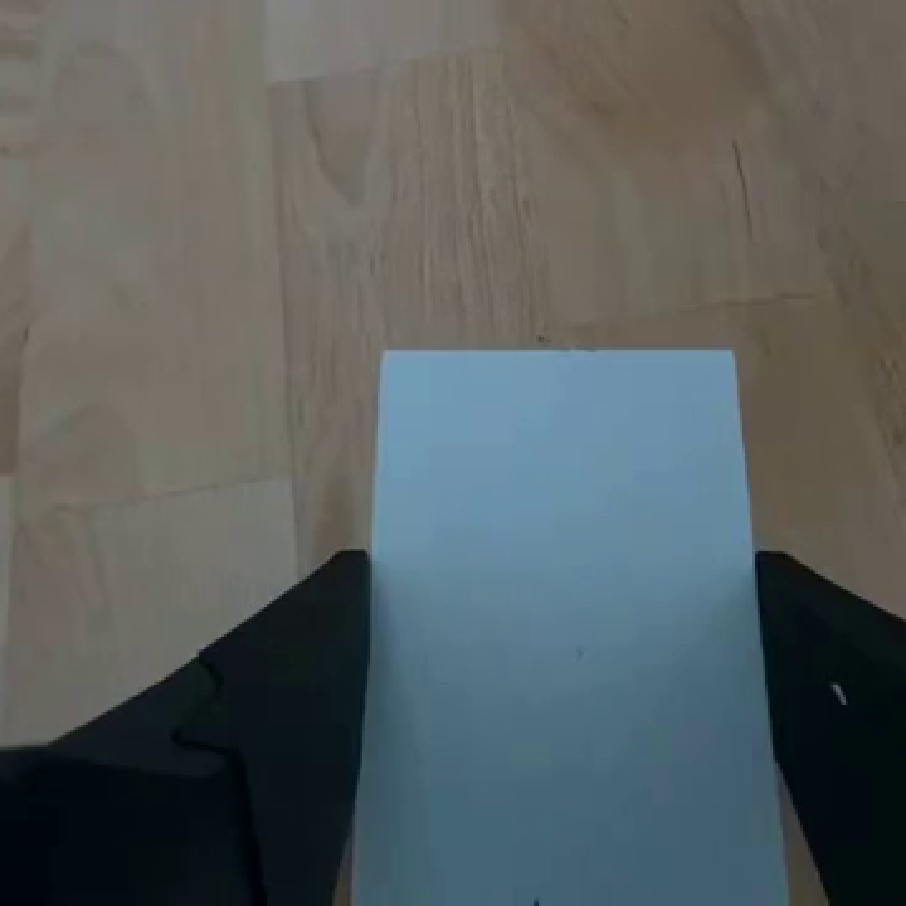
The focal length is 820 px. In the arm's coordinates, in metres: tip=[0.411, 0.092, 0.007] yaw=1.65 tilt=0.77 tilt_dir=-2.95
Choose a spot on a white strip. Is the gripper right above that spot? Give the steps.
White strip: at (567, 783)
Spot straight below the gripper: (553, 594)
Offset right in the image: about 0.001 m
Offset up in the image: about -0.024 m
Image right, in the arm's axes = (cos(yaw), sin(yaw)) = (cos(1.65), sin(1.65)) = (-0.079, 0.997)
Image up, in the arm's axes = (-sin(yaw), cos(yaw)) = (-0.997, -0.079)
Move = offset right * image right + offset up * image up = 0.001 * (-0.079, 0.997) + (-0.024) * (-0.997, -0.079) = (0.024, 0.003) m
Goal = tip + move = (0.411, 0.092) + (0.024, 0.003) = (0.435, 0.095) m
Length of the move = sqrt(0.024^2 + 0.003^2) = 0.024 m
Lined up (within 0.02 m)? 0.024 >= 0.02, so no
